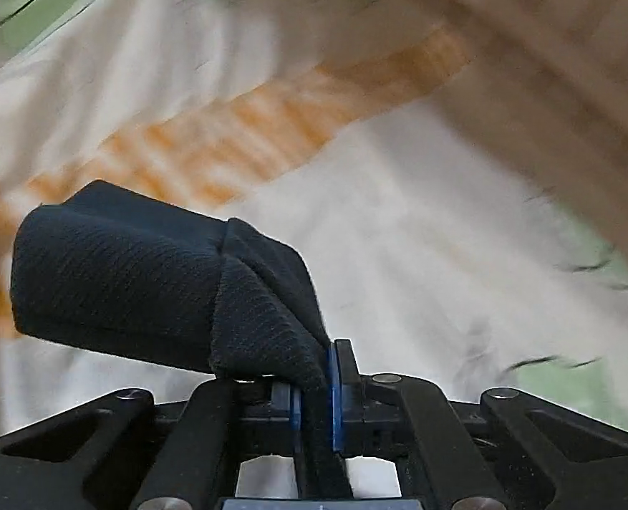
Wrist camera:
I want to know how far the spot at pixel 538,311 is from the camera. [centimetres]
about 53 centimeters

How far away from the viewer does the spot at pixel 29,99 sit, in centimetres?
about 31 centimeters

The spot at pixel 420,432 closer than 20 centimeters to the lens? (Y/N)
Y

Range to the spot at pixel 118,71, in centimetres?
about 39 centimeters

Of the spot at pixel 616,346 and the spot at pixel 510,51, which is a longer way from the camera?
the spot at pixel 510,51

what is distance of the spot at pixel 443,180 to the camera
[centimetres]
about 63 centimeters

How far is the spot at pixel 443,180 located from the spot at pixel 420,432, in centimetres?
about 58 centimeters

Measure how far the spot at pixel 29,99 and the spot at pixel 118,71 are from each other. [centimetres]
about 10 centimeters

